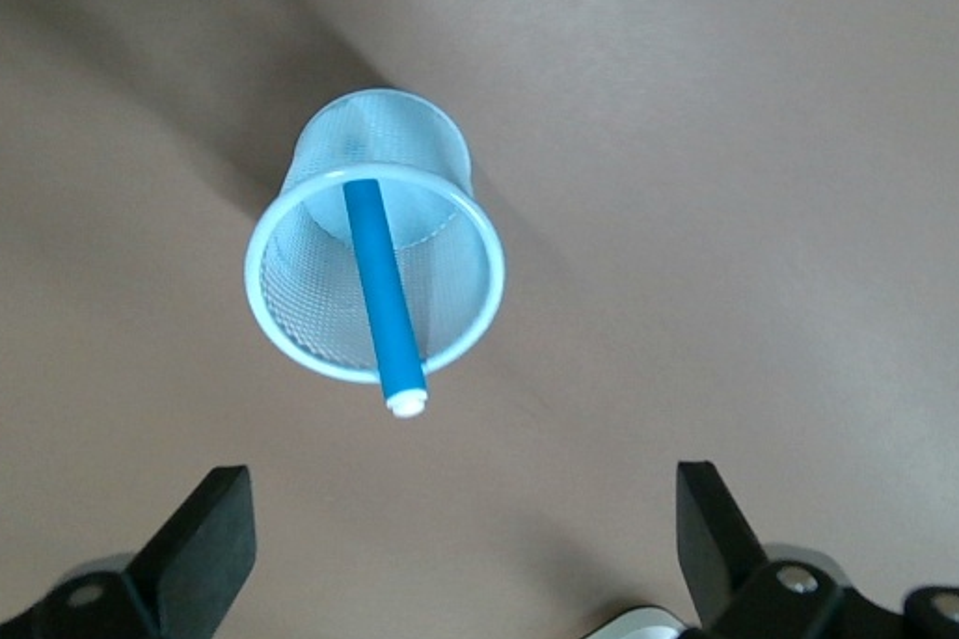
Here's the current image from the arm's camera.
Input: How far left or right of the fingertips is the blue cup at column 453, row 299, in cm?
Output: Left by 1.2 cm.
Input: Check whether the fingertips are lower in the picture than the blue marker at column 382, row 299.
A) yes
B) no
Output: A
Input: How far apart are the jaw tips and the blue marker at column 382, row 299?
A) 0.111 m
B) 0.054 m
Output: A
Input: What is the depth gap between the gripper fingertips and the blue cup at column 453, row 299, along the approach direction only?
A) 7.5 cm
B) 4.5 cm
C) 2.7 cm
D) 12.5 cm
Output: D
